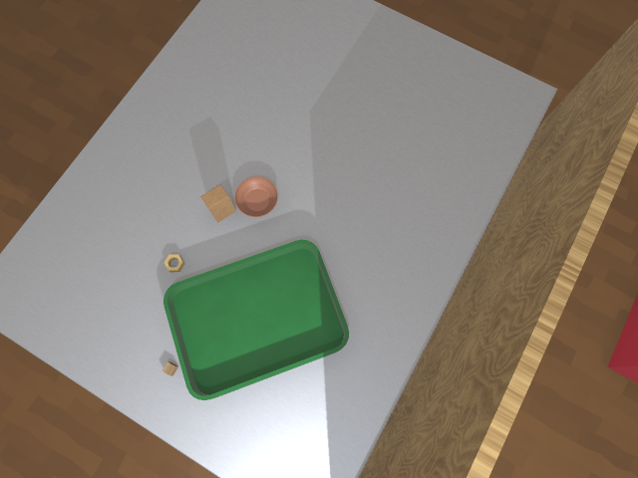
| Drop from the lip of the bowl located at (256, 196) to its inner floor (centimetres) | 2.0 |
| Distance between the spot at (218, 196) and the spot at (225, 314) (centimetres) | 22.6 |
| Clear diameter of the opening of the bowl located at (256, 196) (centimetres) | 8.5 |
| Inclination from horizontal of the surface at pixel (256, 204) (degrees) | 0 |
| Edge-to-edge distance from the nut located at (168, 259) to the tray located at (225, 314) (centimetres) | 3.0 |
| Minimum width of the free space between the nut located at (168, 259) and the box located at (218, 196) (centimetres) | 9.9 |
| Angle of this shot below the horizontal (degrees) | 75 |
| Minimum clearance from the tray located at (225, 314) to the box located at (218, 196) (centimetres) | 10.2 |
